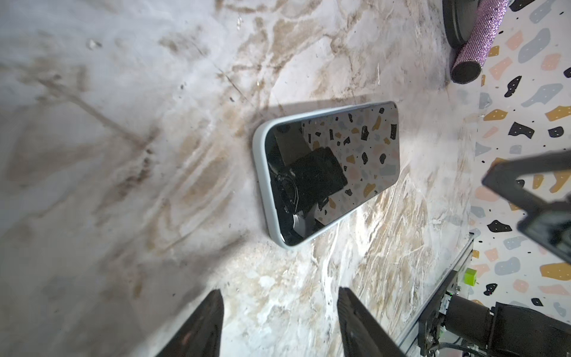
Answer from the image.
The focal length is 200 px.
Forward gap along the tool axis between gripper tips and the phone at (328, 158)? [millimeters] Answer: Counting only the direction the gripper points, the phone at (328, 158) is ahead of the jaw tips by 68 mm.
Gripper-to-phone at (328, 158) alignment offset, please. [millimeters] Answer: Relative to where the gripper currently aims, the phone at (328, 158) lies 33 mm to the right and 43 mm up.
